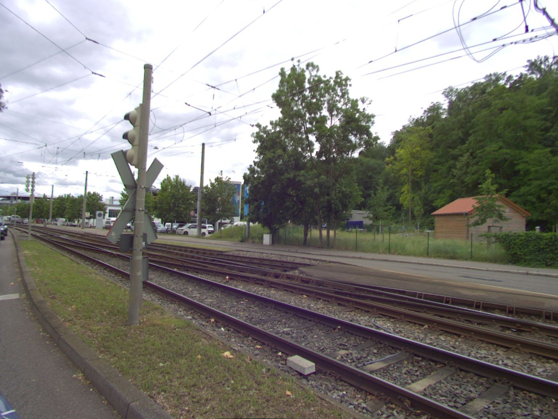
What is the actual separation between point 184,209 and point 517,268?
41644 millimetres

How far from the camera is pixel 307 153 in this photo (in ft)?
99.1

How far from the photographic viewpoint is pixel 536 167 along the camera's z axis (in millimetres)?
45874

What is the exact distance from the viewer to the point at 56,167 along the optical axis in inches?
1132

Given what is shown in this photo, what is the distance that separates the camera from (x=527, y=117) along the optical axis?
53755 mm

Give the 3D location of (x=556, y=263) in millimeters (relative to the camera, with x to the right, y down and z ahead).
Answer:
(13738, 2604, 18311)

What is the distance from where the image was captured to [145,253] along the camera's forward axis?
1676 cm

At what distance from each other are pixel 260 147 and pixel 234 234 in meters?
17.6

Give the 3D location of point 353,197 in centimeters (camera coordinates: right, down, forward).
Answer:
(574, -95, 2755)

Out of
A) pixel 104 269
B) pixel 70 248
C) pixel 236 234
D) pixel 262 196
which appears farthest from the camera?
pixel 236 234

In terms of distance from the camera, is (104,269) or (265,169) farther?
(265,169)

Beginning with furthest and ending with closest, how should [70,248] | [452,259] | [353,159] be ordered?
[353,159] > [452,259] > [70,248]

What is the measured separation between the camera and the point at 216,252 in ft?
64.8

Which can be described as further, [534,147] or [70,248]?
[534,147]

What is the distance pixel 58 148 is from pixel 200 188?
16.1 metres

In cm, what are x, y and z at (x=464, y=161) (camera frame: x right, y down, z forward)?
(2902, -728, 5678)

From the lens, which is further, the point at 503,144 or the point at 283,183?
the point at 503,144

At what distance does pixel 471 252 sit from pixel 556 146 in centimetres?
3967

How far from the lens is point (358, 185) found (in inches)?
1109

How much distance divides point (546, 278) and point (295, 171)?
1632cm

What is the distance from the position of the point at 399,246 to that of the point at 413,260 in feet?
17.0

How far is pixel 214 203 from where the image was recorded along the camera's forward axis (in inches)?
1562

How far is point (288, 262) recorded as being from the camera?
50.6ft
